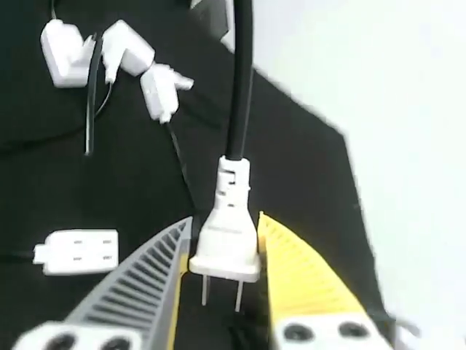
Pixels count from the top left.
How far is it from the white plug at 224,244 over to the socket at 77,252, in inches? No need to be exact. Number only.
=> 7
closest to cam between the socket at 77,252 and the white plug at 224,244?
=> white plug
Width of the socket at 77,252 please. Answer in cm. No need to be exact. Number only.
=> 3
